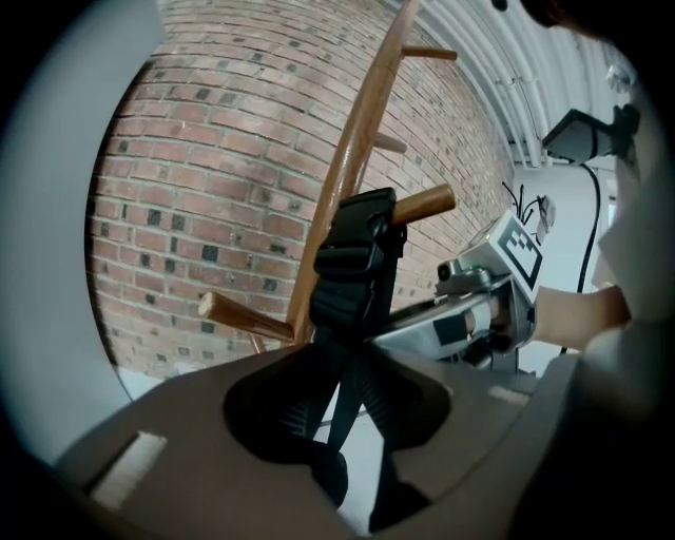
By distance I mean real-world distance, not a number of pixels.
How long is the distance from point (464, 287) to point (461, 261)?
0.110 ft

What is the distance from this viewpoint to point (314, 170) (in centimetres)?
39.0

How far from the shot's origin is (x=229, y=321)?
8.8 cm

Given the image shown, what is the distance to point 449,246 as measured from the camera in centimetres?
72.8

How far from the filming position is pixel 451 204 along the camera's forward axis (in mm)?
79

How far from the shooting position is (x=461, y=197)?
0.667 meters

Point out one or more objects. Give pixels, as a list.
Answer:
- black strap (353, 265)

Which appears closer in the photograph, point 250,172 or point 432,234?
point 250,172

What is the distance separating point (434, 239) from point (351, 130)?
0.703m

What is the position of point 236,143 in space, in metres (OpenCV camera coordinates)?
(-0.243, -0.311, 0.294)

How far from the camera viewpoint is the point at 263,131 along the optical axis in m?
0.307

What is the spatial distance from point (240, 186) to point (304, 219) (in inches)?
7.35

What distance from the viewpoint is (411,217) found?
9.5 centimetres

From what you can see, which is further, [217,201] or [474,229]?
[474,229]

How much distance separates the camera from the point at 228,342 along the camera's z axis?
1.429 ft

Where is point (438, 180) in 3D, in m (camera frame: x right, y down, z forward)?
(0.452, -0.390, 0.571)

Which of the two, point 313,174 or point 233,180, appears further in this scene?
point 313,174

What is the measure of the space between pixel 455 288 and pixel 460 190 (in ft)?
2.821
